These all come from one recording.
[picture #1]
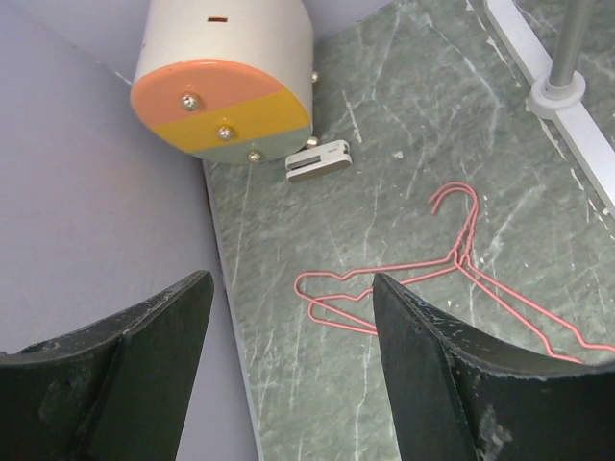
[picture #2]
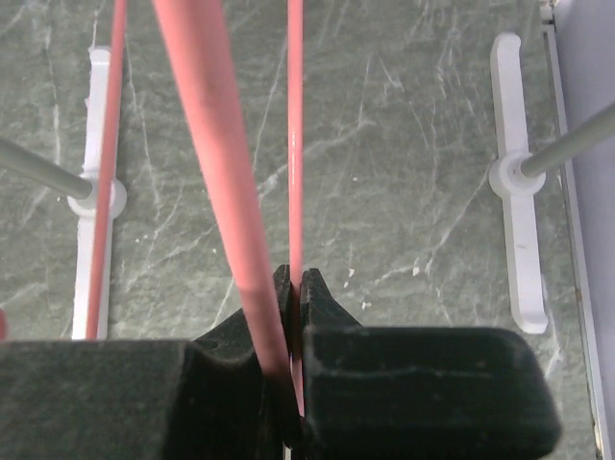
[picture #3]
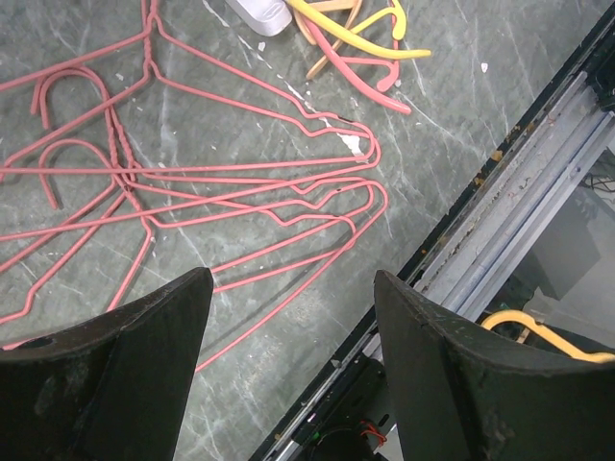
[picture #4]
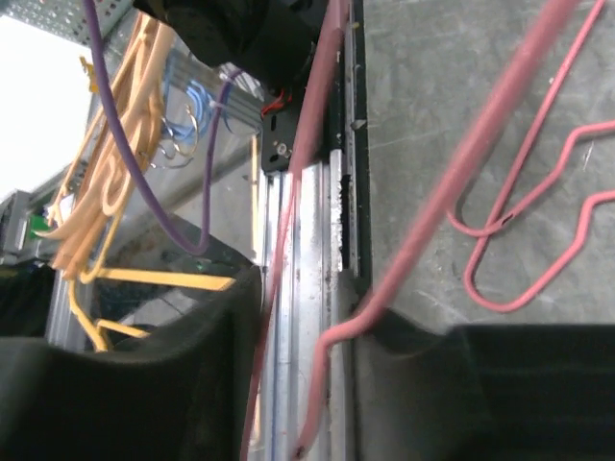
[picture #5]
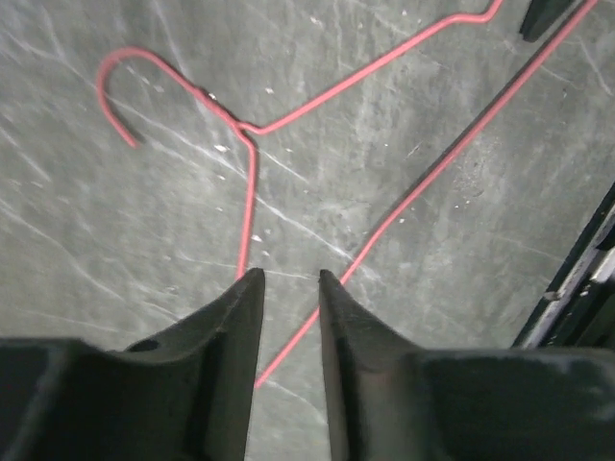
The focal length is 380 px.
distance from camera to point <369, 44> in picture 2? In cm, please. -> 49.8 centimetres
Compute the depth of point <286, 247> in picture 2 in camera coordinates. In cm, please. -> 45.4 centimetres
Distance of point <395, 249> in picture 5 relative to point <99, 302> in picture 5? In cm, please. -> 23.9 centimetres
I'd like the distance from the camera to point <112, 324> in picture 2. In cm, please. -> 43.4 centimetres
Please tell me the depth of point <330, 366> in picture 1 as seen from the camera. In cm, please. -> 51.7 centimetres
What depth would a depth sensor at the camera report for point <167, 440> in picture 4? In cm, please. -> 6.2 centimetres
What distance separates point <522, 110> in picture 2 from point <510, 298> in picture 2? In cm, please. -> 23.7 centimetres
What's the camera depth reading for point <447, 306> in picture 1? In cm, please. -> 47.4 centimetres
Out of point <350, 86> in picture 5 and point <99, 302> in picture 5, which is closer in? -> point <350, 86> in picture 5
